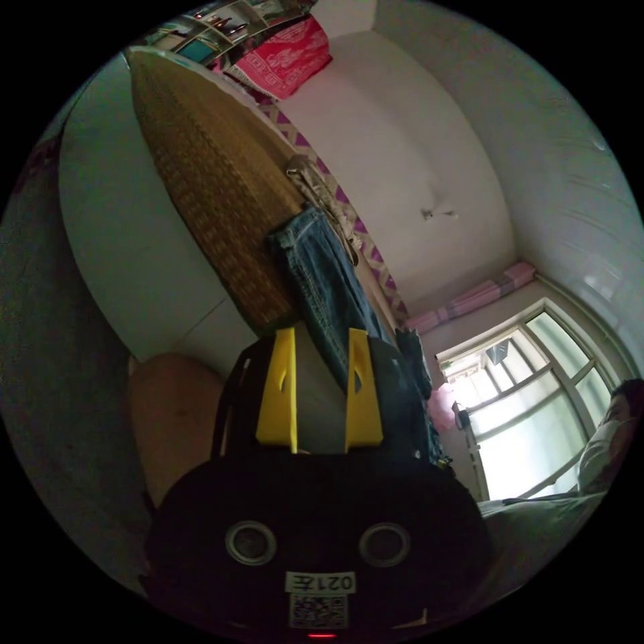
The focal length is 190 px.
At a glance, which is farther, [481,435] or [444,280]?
[444,280]

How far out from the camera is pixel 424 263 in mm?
2303

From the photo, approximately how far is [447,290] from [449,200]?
1257 millimetres

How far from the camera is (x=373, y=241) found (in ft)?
7.403

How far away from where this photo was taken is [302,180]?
17.39 inches

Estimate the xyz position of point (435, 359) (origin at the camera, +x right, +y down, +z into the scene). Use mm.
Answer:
(1375, 400, 2123)

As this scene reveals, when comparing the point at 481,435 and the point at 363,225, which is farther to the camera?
the point at 363,225

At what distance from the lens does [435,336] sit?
7.572 ft

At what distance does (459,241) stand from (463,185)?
0.768 m

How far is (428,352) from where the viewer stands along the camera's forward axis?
2.224 metres

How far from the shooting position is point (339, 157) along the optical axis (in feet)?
5.649

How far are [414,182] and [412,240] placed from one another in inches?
29.46

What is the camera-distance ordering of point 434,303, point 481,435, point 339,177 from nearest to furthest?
point 481,435, point 339,177, point 434,303

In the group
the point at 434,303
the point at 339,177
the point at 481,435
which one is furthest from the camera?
the point at 434,303

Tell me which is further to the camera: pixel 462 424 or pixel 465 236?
pixel 465 236

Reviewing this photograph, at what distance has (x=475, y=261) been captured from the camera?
2103 millimetres

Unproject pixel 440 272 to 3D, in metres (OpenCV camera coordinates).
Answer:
(1.613, -0.765, 2.320)

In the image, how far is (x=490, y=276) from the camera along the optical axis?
2148mm

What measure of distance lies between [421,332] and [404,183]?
1944 millimetres

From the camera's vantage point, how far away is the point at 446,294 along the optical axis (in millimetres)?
2458

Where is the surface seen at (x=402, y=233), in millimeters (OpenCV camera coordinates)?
(981, -1197, 2148)

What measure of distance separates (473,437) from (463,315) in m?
1.587

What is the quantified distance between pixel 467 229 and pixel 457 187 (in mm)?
576
